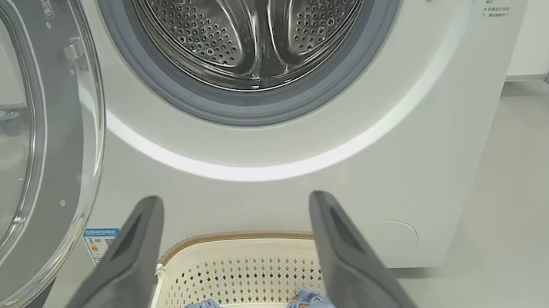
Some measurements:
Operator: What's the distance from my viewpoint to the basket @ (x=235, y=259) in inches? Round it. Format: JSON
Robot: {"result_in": 23}
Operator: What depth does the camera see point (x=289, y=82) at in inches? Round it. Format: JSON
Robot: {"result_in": 20}
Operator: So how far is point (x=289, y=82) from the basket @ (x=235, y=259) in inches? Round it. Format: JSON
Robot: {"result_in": 11}
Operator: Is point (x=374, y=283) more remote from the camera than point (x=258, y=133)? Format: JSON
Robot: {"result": false}
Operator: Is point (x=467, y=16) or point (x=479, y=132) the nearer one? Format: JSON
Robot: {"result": "point (x=467, y=16)"}
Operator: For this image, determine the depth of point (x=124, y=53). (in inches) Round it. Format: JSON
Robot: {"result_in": 18}
